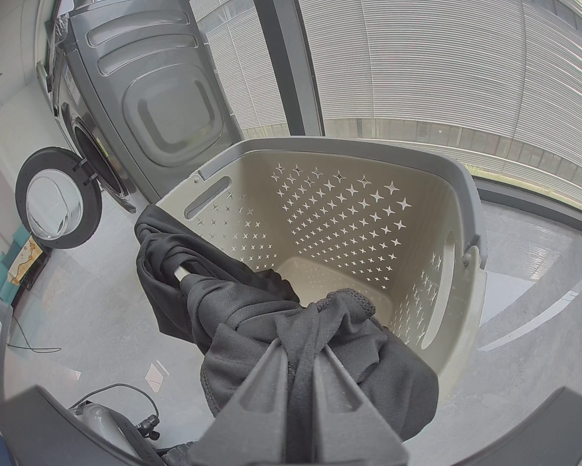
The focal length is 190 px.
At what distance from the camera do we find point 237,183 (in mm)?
374

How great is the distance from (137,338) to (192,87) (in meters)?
0.81

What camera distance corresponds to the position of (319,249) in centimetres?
46.8

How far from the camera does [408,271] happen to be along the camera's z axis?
0.980 feet

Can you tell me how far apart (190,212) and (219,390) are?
11.88 inches

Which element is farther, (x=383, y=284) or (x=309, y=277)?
(x=309, y=277)

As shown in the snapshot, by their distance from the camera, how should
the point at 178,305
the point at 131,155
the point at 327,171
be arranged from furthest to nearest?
the point at 131,155 > the point at 327,171 > the point at 178,305

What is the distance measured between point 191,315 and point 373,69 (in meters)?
0.82

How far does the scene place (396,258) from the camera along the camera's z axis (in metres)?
0.32

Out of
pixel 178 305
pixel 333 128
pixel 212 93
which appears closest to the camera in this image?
pixel 178 305

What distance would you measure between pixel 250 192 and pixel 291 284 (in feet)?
0.87

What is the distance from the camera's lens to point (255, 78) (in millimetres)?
689

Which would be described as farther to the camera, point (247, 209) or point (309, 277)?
point (309, 277)

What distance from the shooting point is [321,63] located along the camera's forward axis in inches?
22.16

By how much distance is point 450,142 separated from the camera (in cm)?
54.6

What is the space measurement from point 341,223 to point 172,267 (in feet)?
0.95

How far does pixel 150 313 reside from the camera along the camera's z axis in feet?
1.83

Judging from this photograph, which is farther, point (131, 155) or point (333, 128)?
point (333, 128)

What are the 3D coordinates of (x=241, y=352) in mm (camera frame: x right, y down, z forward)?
(-27, 65, 92)

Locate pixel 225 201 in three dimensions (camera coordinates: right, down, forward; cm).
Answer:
(-13.1, -6.4, 36.7)

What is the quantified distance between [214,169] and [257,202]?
120 mm

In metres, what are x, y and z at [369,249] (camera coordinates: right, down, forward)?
(0.154, 0.033, 0.356)

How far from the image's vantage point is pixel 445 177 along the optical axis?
17.0cm
